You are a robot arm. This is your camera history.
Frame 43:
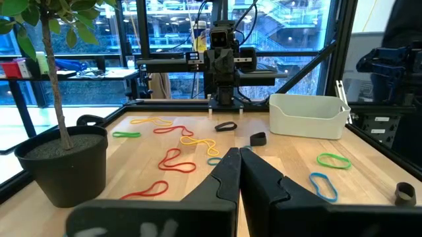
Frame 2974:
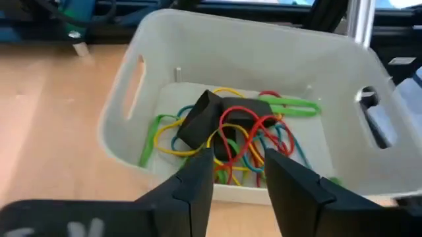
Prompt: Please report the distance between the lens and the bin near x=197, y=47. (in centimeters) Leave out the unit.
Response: 20.3

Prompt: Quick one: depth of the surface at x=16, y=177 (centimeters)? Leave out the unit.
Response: 16.8

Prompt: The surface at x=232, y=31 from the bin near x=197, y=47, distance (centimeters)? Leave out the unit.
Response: 3.6

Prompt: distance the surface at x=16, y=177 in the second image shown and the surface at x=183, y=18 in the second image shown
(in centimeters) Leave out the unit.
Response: 18.8

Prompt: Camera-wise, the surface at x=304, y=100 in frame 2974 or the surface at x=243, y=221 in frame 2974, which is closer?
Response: surface at x=243, y=221 in frame 2974

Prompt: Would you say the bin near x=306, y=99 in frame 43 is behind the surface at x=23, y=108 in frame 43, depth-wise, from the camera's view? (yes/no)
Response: No

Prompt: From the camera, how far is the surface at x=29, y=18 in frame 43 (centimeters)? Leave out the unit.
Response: 23.3

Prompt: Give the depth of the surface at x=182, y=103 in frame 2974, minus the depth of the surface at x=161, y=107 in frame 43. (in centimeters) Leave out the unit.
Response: -55.1

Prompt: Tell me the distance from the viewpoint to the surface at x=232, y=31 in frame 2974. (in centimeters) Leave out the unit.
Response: 18.9

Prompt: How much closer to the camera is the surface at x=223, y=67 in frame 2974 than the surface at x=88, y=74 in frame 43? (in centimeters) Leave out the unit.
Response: 179.2

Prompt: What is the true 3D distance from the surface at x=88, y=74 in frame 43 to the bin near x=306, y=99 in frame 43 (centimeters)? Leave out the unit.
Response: 204.6

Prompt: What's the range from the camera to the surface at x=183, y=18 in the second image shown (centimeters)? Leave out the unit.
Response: 18.1

